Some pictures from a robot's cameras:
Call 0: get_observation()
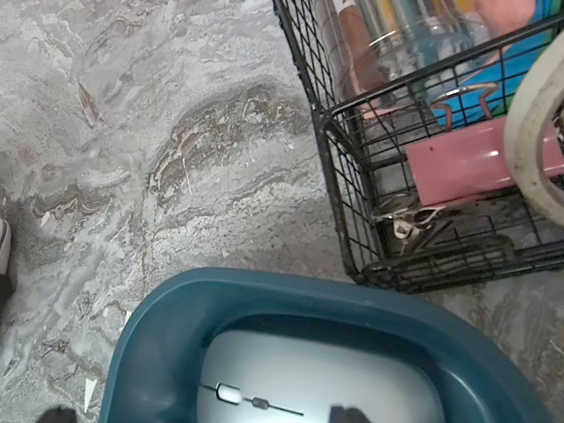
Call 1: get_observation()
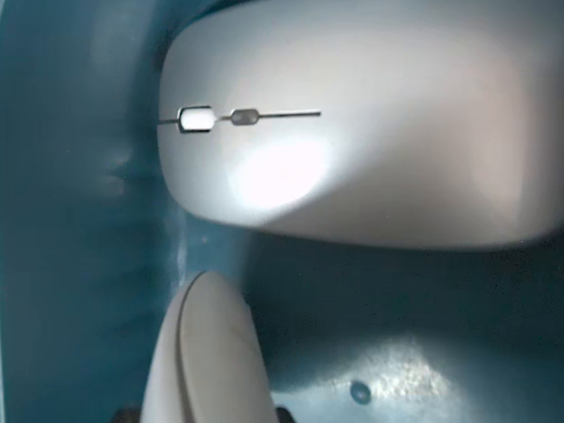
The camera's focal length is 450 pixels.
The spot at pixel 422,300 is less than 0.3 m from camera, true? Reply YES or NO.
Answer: YES
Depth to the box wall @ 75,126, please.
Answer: around 0.123 m
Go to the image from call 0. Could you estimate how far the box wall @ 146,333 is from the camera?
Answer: around 0.203 m
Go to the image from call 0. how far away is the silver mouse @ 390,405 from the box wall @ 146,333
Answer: around 0.106 m
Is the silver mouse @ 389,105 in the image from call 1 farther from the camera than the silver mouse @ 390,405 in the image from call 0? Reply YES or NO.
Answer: NO
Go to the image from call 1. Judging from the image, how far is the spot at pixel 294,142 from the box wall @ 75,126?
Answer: around 0.065 m
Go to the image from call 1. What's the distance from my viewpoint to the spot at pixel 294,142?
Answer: around 0.107 m
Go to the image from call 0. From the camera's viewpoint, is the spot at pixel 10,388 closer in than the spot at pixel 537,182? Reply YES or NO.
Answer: NO
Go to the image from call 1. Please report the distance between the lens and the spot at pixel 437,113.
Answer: around 0.097 m
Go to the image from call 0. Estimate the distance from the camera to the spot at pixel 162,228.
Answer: around 0.286 m
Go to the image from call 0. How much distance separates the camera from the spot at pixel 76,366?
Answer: around 0.287 m
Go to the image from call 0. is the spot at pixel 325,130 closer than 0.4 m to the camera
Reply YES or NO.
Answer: YES
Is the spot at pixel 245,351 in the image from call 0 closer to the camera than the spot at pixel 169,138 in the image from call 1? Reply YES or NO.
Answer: NO
